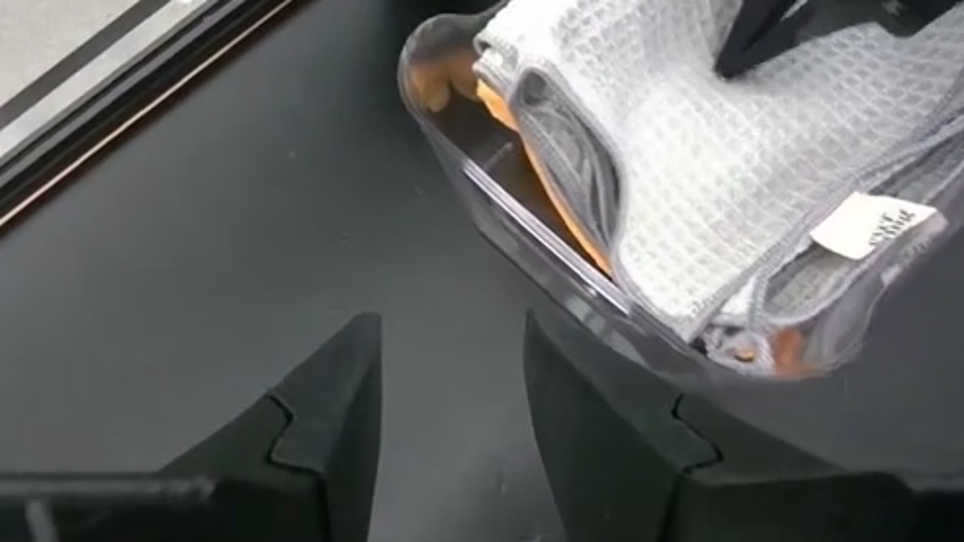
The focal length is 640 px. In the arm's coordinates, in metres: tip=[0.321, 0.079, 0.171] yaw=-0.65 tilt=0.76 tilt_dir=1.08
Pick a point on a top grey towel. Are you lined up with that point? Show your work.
Top grey towel: pixel (745, 132)
Going straight down, the gripper lands at: (488, 441)
Offset right in the image ≈ 0.120 m
Offset up in the image ≈ 0.121 m
Image right, in the arm's axes = (cos(yaw), sin(yaw)) = (cos(-0.65), sin(-0.65)) = (0.796, -0.605)
Image up, in the arm's axes = (-sin(yaw), cos(yaw)) = (0.605, 0.796)
Move = offset right · image right + offset up · image up = 0.120 · (0.796, -0.605) + 0.121 · (0.605, 0.796) = (0.169, 0.024) m
Target = tip + move = (0.321, 0.079) + (0.169, 0.024) = (0.490, 0.103) m
Length of the move = √(0.169² + 0.024²) = 0.171 m
Lined up (within 0.02 m)? 0.171 ≥ 0.02, so no
